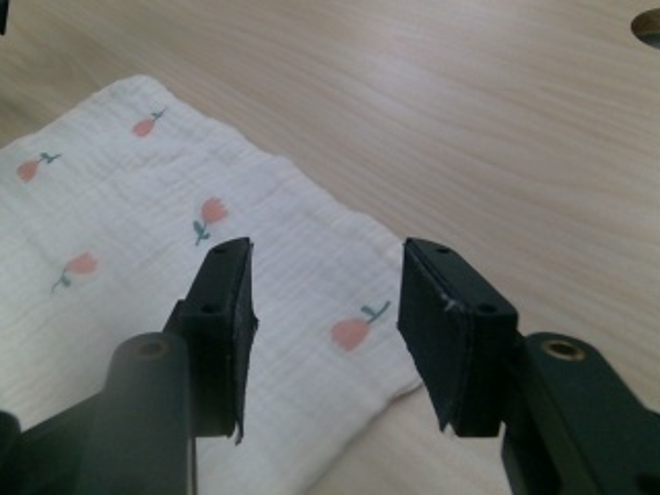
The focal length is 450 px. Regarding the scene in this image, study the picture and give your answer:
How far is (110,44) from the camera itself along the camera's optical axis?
1.112 ft

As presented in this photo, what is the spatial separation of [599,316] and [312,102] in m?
0.189

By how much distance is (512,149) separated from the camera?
243 mm

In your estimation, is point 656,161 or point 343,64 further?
point 343,64

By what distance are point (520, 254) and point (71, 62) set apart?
34.3cm

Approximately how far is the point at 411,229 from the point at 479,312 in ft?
0.485

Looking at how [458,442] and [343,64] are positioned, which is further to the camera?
[343,64]

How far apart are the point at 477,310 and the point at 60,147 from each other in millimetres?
291

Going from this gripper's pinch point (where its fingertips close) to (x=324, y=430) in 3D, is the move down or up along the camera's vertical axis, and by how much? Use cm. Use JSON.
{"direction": "down", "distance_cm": 6.2}

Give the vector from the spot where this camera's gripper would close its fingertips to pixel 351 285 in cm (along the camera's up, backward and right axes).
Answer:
(-1.1, -9.1, 1.1)

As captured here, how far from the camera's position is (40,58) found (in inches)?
13.30

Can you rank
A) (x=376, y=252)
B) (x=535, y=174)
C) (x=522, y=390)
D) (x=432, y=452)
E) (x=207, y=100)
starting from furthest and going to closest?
(x=207, y=100), (x=535, y=174), (x=376, y=252), (x=432, y=452), (x=522, y=390)

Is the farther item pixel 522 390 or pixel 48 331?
pixel 48 331

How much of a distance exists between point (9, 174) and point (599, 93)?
353mm

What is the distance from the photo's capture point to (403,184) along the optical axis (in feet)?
0.770

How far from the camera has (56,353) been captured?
0.192 m

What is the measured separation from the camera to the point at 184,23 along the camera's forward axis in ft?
1.134

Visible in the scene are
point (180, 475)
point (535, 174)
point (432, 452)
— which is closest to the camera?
point (180, 475)

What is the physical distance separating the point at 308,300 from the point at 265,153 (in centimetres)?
9.8

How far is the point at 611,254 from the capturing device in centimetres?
20.4

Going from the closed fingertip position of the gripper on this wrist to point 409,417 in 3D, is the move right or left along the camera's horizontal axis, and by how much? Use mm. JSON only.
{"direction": "right", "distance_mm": 31}

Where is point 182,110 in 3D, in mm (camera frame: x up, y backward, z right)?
(89, -284, -96)

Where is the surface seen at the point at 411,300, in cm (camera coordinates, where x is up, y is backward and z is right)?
(-1.1, -9.6, 1.7)

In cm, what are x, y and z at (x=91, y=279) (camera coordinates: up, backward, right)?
(-1.6, -21.4, -12.0)

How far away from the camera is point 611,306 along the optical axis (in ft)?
0.627

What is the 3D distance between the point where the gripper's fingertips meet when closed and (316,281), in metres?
0.093

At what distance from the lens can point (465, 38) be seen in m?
0.302
